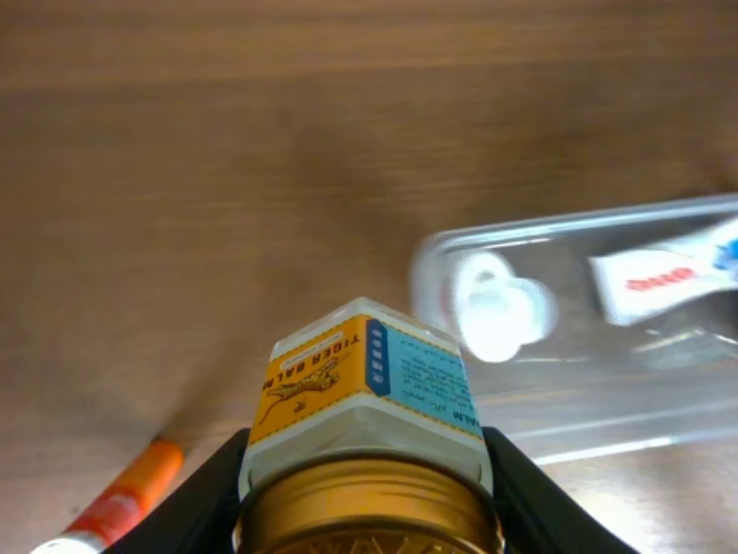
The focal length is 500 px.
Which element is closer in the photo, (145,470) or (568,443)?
(145,470)

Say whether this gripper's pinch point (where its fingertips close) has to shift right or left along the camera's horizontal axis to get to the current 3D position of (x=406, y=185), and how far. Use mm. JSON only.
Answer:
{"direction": "right", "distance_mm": 27}

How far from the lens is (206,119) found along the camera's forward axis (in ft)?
1.155

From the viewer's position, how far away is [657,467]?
380mm

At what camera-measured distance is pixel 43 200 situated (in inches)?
13.56

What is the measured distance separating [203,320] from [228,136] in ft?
0.432

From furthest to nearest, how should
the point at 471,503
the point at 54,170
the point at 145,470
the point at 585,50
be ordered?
1. the point at 585,50
2. the point at 54,170
3. the point at 145,470
4. the point at 471,503

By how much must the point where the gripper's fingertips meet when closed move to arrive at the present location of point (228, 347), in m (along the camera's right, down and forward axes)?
(-0.100, 0.016, 0.260)

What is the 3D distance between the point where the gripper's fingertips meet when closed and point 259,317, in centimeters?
27.2

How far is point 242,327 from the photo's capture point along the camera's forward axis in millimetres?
355

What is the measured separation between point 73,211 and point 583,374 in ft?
1.269

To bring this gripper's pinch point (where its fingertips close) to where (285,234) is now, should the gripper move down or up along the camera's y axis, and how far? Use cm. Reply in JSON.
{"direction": "up", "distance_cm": 6.4}

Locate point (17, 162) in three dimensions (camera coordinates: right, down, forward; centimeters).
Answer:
(-24.2, -7.9, 34.3)

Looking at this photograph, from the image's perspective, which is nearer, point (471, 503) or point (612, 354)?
point (471, 503)

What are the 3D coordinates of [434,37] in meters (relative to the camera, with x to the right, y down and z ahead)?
(0.048, -0.175, 0.363)

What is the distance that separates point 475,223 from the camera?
0.367 meters

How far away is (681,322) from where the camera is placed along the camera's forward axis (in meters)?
0.378

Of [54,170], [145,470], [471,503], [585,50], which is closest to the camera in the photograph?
[471,503]

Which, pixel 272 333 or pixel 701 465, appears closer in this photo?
pixel 272 333

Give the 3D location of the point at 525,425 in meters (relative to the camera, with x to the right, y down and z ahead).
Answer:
(0.117, 0.111, 0.371)

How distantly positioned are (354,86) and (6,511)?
0.385 m

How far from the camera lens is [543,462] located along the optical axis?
1.223 feet

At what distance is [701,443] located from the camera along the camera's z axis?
15.04 inches

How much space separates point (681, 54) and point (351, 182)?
0.273 metres

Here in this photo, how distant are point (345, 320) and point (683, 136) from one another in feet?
1.289

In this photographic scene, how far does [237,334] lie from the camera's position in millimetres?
355

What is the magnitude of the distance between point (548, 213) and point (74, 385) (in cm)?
36.1
